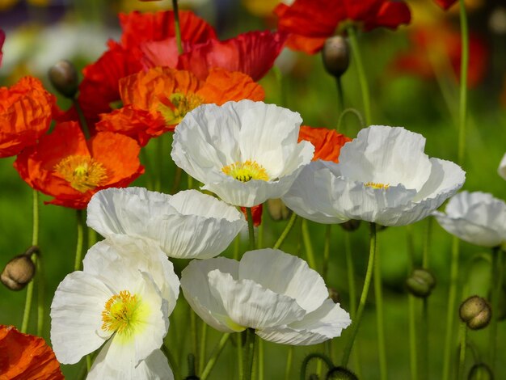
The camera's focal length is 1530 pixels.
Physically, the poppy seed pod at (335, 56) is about 0.9 in in length.
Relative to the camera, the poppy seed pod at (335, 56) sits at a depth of 31.5 in.
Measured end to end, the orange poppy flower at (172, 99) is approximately 2.9 in.
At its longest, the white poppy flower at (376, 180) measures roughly 2.9 in.
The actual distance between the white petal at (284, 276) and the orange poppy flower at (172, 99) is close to 5.4 in.
